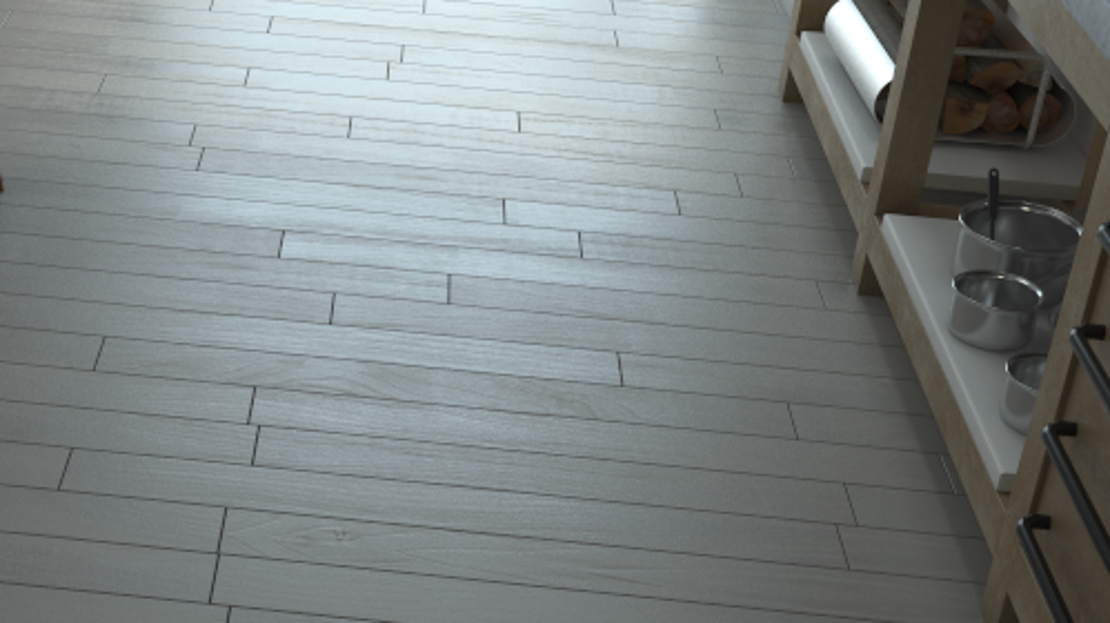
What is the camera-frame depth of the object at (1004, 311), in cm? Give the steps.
Edges: (951, 309), (1057, 309)
True size across the view ~ 18.5 cm
Size in pixels = 1057 - 951 = 106 px
Focal length ~ 1970 px
Depth = focal length * true size / size in pixels = 1970 * 18.5 / 106 = 343.8 cm
